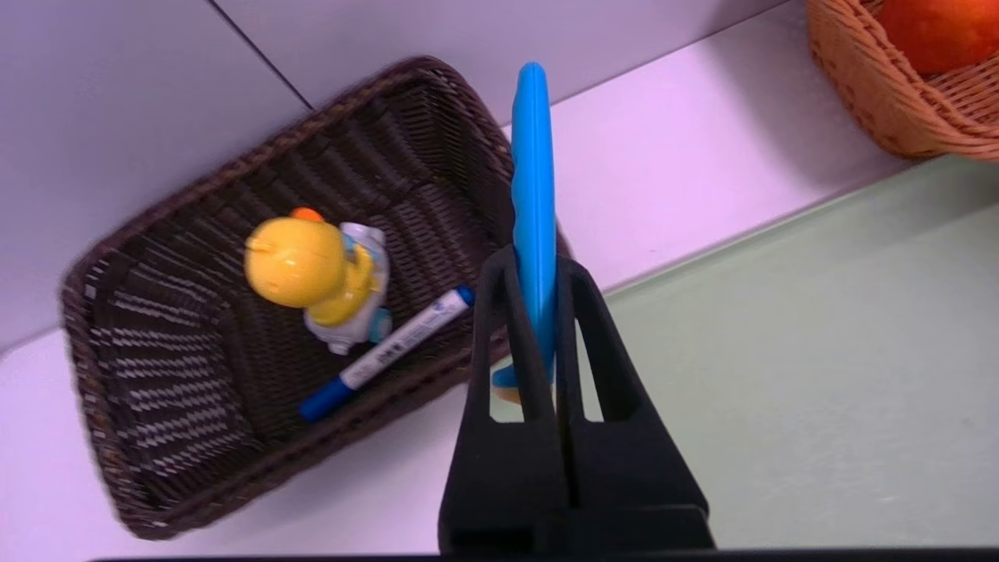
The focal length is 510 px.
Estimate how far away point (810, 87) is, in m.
0.37
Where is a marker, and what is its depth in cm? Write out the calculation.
Pixel: (435, 317)
Opposite edges: (303, 416), (471, 289)
Apparent size = sqrt((471 - 303)^2 + (416 - 289)^2) = 211 px
Real size ≈ 15.1 cm
Depth = focal length * real size / apparent size = 510 * 15.1 / 211 = 36.5 cm
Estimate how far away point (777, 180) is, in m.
0.36
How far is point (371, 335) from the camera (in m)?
0.36
